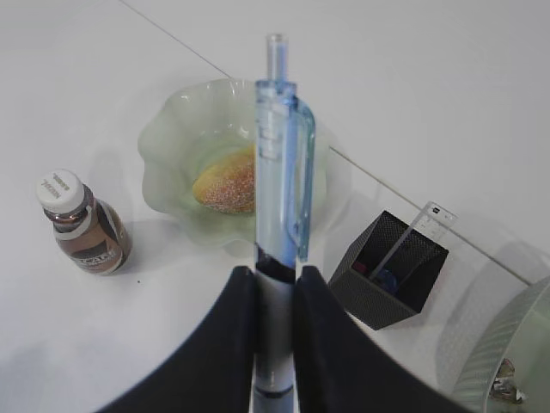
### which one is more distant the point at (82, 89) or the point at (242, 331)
The point at (82, 89)

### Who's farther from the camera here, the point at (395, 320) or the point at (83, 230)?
The point at (395, 320)

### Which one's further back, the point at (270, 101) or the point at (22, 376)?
The point at (22, 376)

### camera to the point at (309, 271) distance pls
About 0.111 m

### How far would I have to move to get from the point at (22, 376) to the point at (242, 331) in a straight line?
About 0.429 m

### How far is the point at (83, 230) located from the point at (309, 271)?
About 0.299 m

